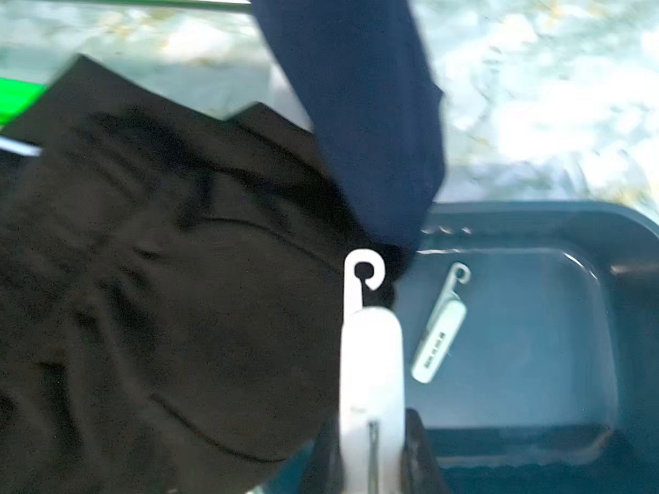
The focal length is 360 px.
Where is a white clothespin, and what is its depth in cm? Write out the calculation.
Pixel: (372, 408)
Opposite edges: (339, 403), (404, 403)
Apparent size = 404 - 339 = 65 px
Real size: about 1.4 cm
Distance from the camera = focal length * real size / apparent size = 360 * 1.4 / 65 = 7.8 cm
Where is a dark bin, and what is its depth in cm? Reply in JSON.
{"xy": [566, 406], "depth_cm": 24.6}
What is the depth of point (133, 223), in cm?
13.8
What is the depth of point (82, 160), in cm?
14.3
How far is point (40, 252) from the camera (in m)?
0.138
